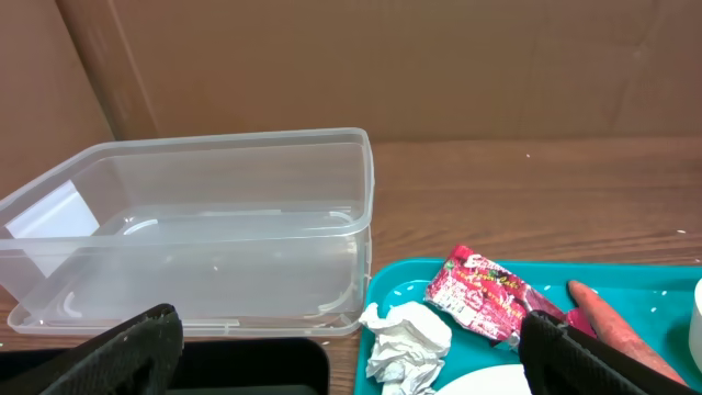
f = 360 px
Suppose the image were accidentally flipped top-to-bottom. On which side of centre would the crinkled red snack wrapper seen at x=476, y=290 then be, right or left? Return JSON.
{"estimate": "right"}
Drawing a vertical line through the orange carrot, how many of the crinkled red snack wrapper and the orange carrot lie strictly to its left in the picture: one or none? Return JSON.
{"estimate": "one"}
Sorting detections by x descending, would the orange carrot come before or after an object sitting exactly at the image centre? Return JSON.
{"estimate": "before"}
